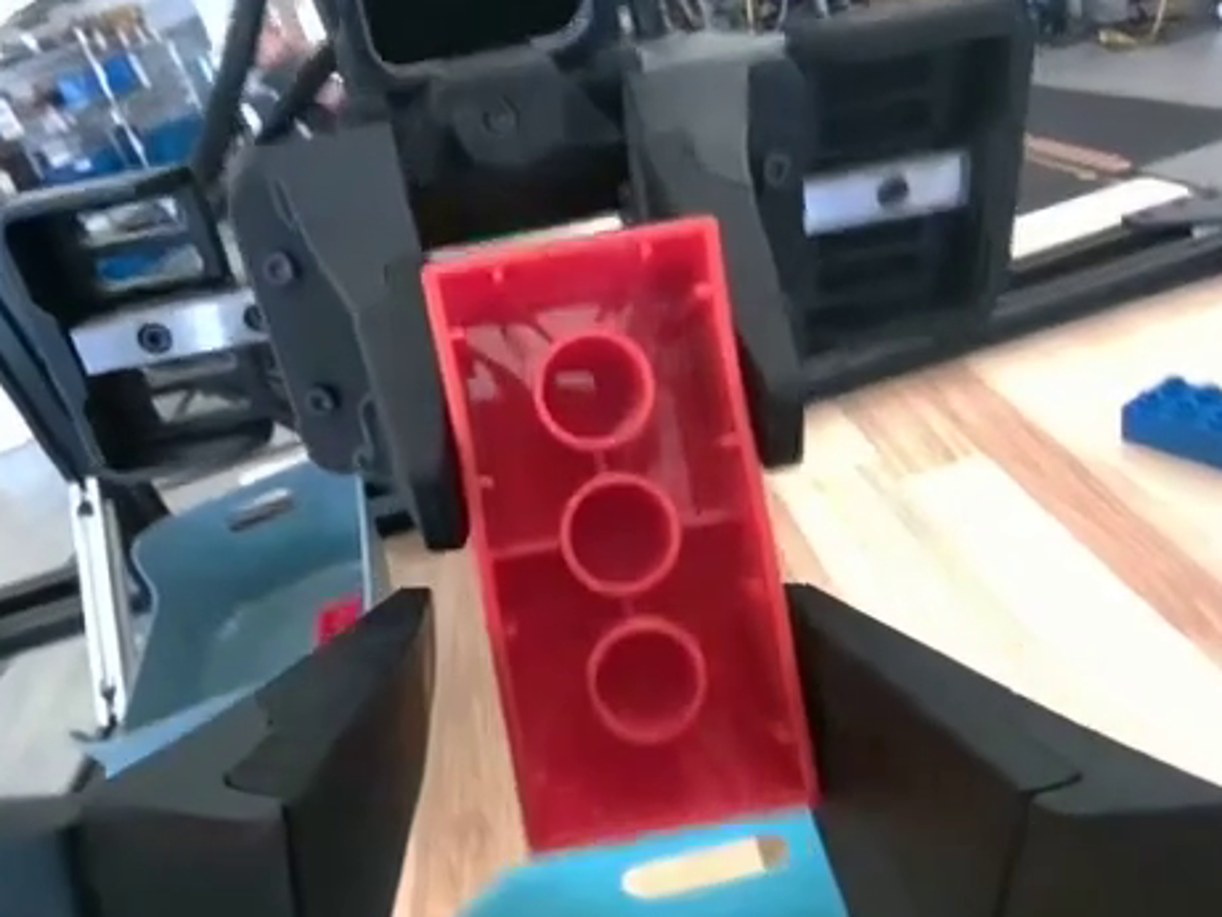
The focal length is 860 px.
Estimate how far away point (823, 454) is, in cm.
49.2
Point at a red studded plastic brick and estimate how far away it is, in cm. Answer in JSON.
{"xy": [581, 324], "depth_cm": 9.4}
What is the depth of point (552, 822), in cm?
9.4
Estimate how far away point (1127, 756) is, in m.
0.06
